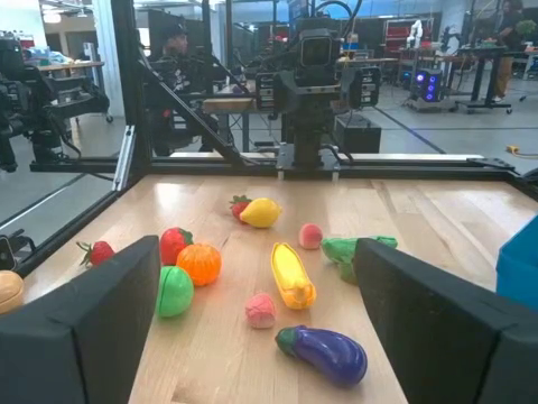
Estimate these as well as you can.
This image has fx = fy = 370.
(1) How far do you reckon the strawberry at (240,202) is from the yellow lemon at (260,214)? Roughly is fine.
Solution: 47mm
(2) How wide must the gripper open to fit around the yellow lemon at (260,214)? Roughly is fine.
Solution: 46mm
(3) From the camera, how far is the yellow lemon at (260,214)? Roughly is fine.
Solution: 530mm
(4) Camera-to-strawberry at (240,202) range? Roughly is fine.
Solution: 563mm
